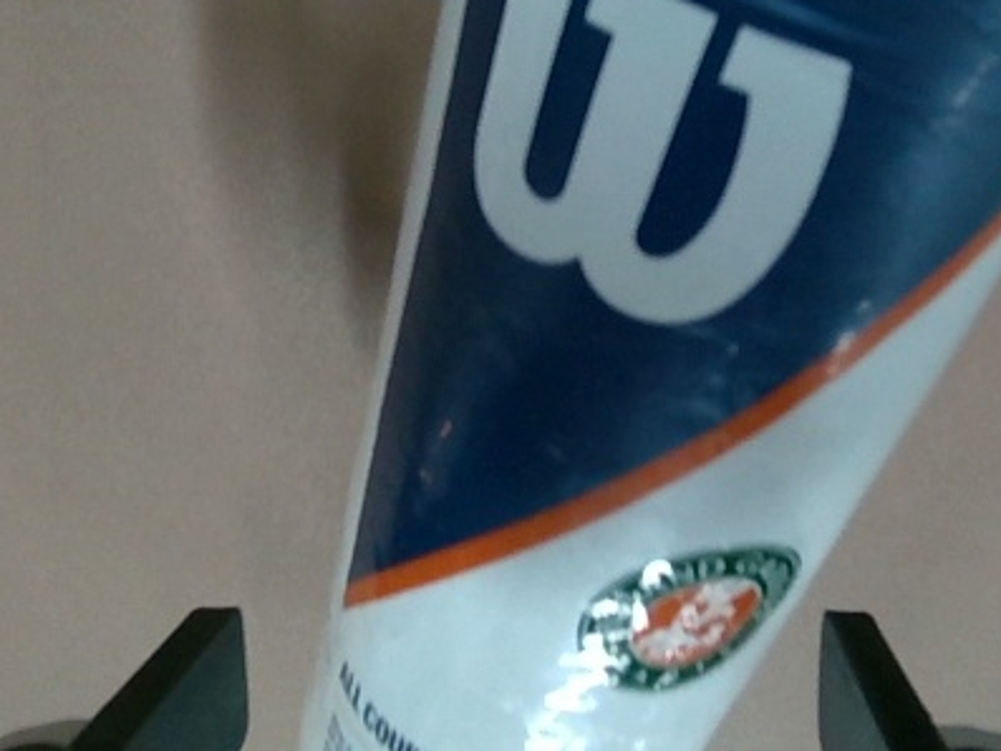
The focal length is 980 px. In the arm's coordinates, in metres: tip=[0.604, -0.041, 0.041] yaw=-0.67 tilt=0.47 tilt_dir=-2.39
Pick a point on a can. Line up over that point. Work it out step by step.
Can: at (795, 8)
Where the gripper would land: (531, 667)
Offset right in the picture ≈ 0.029 m
Offset up in the picture ≈ 0.119 m
Picture right, in the arm's axes = (cos(yaw), sin(yaw)) = (cos(-0.67), sin(-0.67)) = (0.784, -0.621)
Picture up, in the arm's axes = (-sin(yaw), cos(yaw)) = (0.621, 0.784)
Move = offset right × picture right + offset up × picture up = 0.029 × (0.784, -0.621) + 0.119 × (0.621, 0.784) = (0.097, 0.075) m
Goal = tip + move = (0.604, -0.041) + (0.097, 0.075) = (0.701, 0.034) m
Distance to move = √(0.097² + 0.075²) = 0.123 m
Lined up before moving (within 0.02 m)? 0.123 ≥ 0.02, so no
